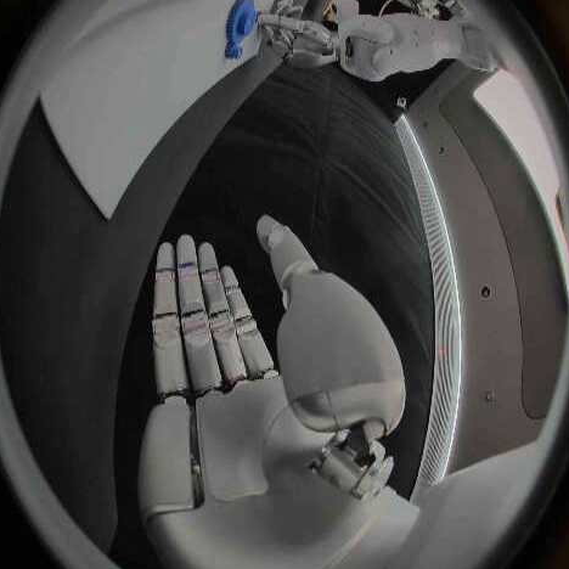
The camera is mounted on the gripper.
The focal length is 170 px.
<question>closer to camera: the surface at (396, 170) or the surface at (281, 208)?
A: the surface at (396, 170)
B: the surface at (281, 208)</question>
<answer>B: the surface at (281, 208)</answer>
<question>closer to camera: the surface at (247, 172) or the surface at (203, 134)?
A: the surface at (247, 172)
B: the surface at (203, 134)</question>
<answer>B: the surface at (203, 134)</answer>
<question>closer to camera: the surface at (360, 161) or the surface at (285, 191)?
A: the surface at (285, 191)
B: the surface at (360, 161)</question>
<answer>A: the surface at (285, 191)</answer>
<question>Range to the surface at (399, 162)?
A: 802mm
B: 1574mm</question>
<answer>B: 1574mm</answer>
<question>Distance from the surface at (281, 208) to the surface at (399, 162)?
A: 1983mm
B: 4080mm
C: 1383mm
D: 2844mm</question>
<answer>A: 1983mm</answer>
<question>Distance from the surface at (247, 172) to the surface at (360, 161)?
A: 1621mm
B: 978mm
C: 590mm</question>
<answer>B: 978mm</answer>
